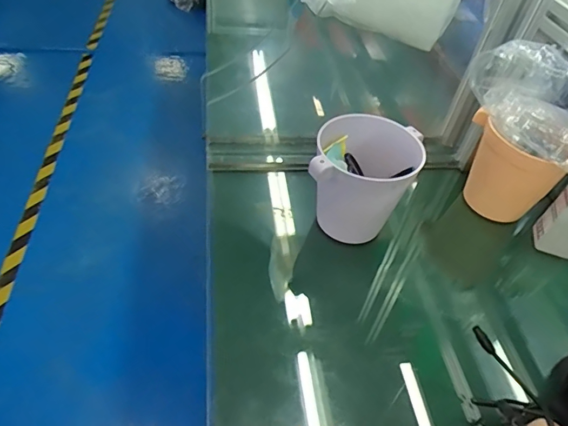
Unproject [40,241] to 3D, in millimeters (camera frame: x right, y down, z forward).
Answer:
(-789, 92, 1388)

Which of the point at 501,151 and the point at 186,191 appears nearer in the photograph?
the point at 501,151

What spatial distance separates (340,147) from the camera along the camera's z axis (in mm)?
623

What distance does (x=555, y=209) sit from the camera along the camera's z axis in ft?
2.07

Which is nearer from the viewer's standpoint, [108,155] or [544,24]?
[544,24]

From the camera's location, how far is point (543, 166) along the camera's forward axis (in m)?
0.61

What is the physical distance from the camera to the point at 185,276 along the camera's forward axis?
1449 millimetres

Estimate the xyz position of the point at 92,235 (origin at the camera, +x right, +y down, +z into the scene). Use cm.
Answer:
(-64.3, 7.7, 143.6)

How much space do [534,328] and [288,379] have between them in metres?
0.70

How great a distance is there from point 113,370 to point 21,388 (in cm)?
23.8

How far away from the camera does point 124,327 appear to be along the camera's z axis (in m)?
1.35

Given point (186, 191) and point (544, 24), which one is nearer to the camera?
point (544, 24)

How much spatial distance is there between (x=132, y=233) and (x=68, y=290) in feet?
0.89

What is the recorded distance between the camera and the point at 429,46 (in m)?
0.62

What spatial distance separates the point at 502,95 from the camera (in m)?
0.63

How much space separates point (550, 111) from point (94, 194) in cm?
141.2

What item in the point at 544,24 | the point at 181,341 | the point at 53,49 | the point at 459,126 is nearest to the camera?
the point at 544,24

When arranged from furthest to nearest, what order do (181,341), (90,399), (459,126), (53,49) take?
1. (53,49)
2. (181,341)
3. (90,399)
4. (459,126)

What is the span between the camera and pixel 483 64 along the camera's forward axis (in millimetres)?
571

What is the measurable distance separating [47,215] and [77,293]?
0.30 meters

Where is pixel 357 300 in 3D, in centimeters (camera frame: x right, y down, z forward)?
(22.5, 26.8, 132.0)

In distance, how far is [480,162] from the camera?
0.69 metres

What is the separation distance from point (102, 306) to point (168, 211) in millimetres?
406
